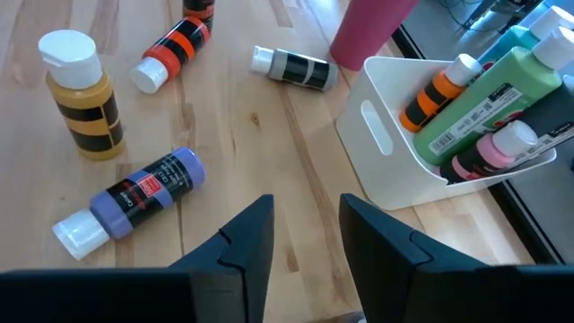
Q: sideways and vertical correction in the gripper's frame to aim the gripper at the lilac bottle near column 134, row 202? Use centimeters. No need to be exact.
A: The gripper should go 11 centimeters left and 4 centimeters down.
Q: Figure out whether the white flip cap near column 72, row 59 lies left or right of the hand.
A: Going by the photo, left.
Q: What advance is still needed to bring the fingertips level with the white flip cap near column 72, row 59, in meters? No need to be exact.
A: 0.07 meters forward.
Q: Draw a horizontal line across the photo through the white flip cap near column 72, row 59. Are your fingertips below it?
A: Yes.
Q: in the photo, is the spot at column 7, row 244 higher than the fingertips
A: No.
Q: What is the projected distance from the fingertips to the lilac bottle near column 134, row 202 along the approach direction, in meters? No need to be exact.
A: Looks like 0.08 meters.
